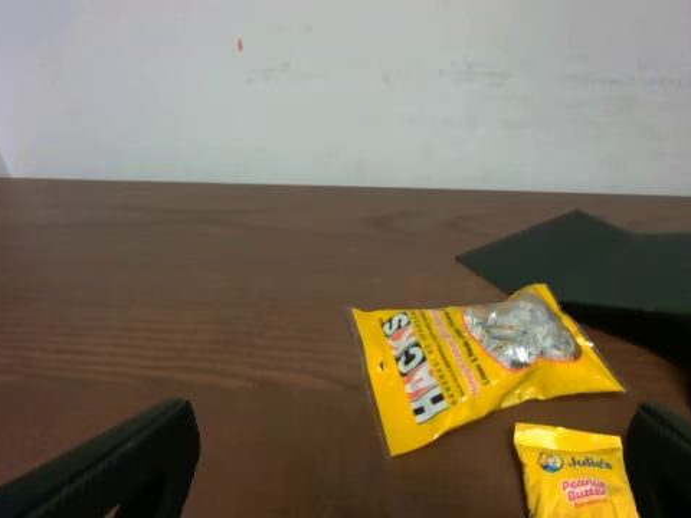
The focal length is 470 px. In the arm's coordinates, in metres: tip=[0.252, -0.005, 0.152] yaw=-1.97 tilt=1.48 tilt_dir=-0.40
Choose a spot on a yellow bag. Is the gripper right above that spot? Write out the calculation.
Yellow bag: at (459, 361)
Going straight down, the gripper lands: below the picture
Gap right in the picture ≈ 0.038 m
Gap up in the picture ≈ 0.159 m
Picture right, in the arm's axes = (cos(yaw), sin(yaw)) = (cos(-1.97), sin(-1.97)) = (-0.389, -0.921)
Picture up, in the arm's axes = (-sin(yaw), cos(yaw)) = (0.921, -0.389)
Move = gap right × picture right + gap up × picture up = 0.038 × (-0.389, -0.921) + 0.159 × (0.921, -0.389) = (0.132, -0.097) m
Target = tip + move = (0.252, -0.005) + (0.132, -0.097) = (0.384, -0.102) m
Distance to move = √(0.132² + (-0.097)²) = 0.164 m
Lined up (within 0.02 m)? 0.164 ≥ 0.02, so no
